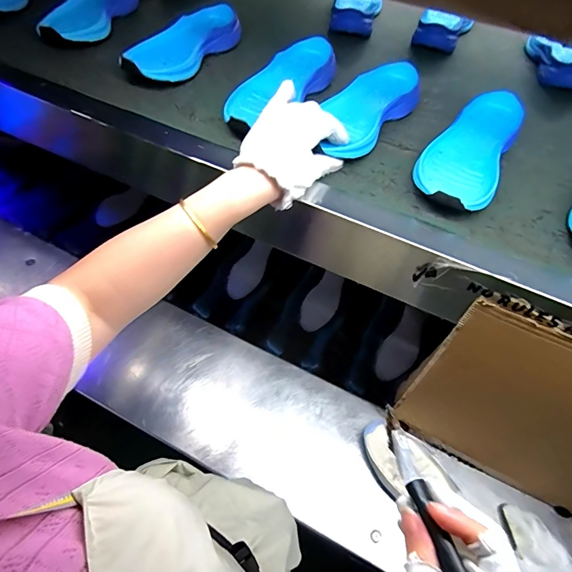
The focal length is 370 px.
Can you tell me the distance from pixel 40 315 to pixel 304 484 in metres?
0.537

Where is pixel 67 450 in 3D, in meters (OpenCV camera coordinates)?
(-0.145, 0.109, 0.247)

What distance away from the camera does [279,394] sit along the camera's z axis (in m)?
0.725

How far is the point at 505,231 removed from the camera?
0.419m

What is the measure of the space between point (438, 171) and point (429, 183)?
3.0 cm

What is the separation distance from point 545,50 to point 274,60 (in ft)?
1.605

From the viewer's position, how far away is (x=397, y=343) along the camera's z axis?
0.817 metres

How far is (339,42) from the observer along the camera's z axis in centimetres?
71.0

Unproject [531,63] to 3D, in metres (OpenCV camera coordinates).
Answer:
(0.447, -0.406, 0.681)

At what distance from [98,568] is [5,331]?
0.163m

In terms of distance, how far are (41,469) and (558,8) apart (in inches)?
13.47

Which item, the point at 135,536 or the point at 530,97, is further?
the point at 530,97

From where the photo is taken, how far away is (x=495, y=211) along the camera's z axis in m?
0.435

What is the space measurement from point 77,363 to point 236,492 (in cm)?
24.9

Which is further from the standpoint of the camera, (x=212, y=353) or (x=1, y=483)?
(x=212, y=353)

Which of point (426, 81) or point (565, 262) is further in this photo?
point (426, 81)

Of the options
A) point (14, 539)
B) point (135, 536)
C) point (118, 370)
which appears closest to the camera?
point (14, 539)

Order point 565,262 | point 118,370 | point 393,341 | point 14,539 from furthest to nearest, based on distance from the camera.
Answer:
point 393,341 > point 118,370 > point 565,262 > point 14,539

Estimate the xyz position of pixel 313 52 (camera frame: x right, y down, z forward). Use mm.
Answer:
(41, -350, 559)

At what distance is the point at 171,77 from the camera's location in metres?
0.526

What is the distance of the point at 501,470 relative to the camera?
64.6cm

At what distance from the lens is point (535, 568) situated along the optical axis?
0.580 m

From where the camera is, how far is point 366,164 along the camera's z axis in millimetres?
470
